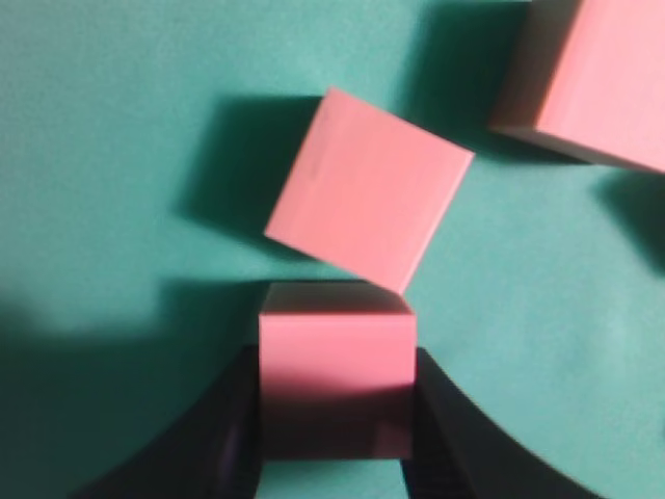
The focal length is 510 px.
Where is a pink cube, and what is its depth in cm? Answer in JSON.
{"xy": [372, 182], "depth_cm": 9.7}
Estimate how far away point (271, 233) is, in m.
0.099
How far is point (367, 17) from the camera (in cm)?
12.0
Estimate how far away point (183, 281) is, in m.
0.129
